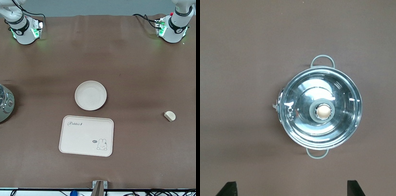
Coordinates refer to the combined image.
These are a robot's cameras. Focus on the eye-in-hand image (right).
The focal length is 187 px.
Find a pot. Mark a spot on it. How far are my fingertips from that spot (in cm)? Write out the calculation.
Where the fingertips would meet: pixel (292, 184), depth ≈ 16.4 cm
Pot: pixel (320, 113), depth ≈ 48.9 cm
Ahead = object depth − fingertip depth = 48.9 − 16.4 = 32.5 cm
Right of the fingertips ≈ 5.2 cm
Down from the fingertips ≈ -6.6 cm
Straight-line distance = √(ahead² + right² + down²) = √(32.5² + 5.2² + (-6.6)²) = 33.6 cm
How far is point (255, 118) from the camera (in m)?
0.665
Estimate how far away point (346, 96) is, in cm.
58.8
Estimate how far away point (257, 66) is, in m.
0.641
